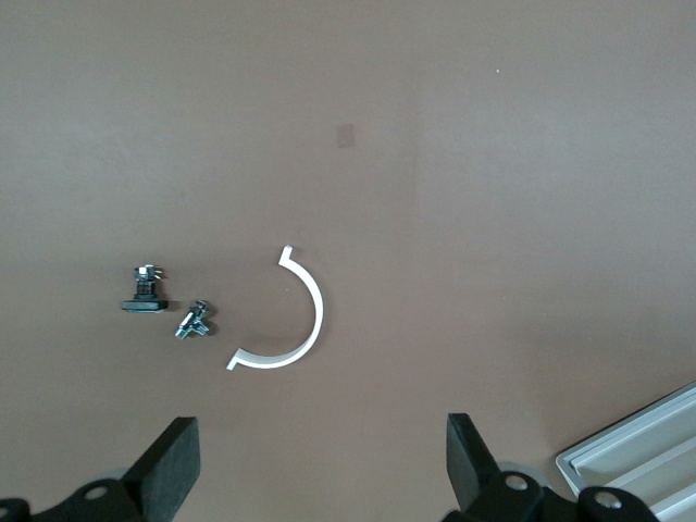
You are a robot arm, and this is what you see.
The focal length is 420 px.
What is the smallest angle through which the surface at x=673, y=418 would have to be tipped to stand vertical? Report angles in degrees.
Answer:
47
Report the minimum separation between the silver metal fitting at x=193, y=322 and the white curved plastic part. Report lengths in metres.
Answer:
0.048
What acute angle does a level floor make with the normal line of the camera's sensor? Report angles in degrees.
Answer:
81
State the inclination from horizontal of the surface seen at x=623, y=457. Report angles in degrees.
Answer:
64
